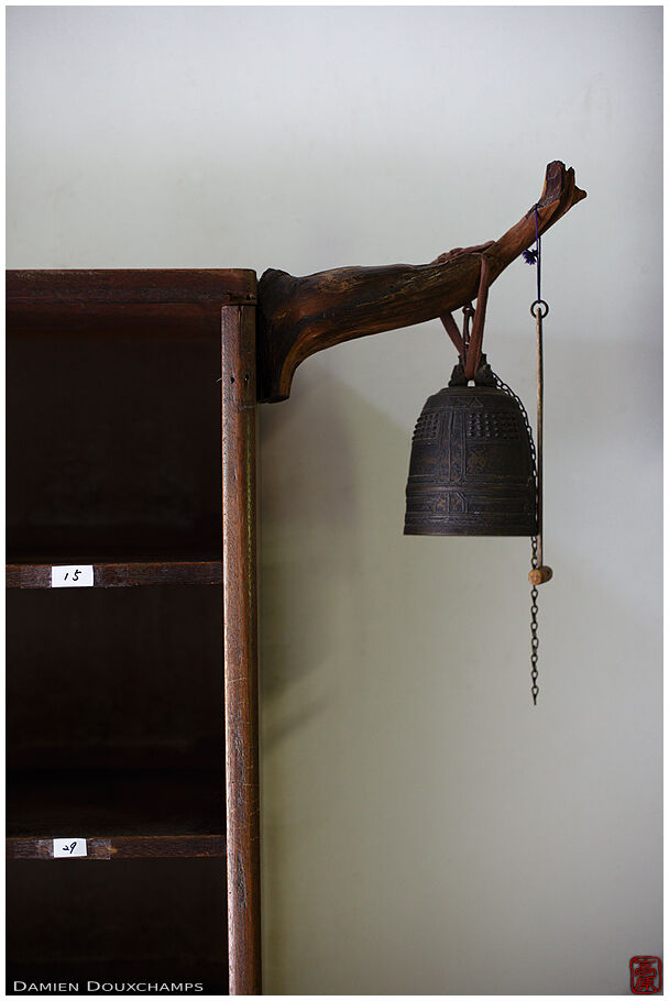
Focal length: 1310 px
### Now determine: the cabinet vertical post or the spot at pixel (x=258, y=190), which is farther from the camera?
The spot at pixel (x=258, y=190) is deeper.

### Now determine: the natural wood branch or the spot at pixel (x=403, y=130), which is farther from the camera?
The spot at pixel (x=403, y=130) is deeper.

### Now determine: the spot at pixel (x=375, y=303) or the spot at pixel (x=617, y=651), which is farther from the camera?
The spot at pixel (x=617, y=651) is deeper.

### What's the distance to the bronze bell seen at (x=472, y=463) from the camera position?
The depth is 4.2 ft.

### Tell me how far it is between the bronze bell seen at (x=472, y=463) and the natural wood branch seen at (x=385, y=293).
It comes to 0.6 ft.

### How far is the cabinet vertical post seen at (x=243, y=640) from the spot at pixel (x=403, y=130)?
Looks like 2.3 ft.

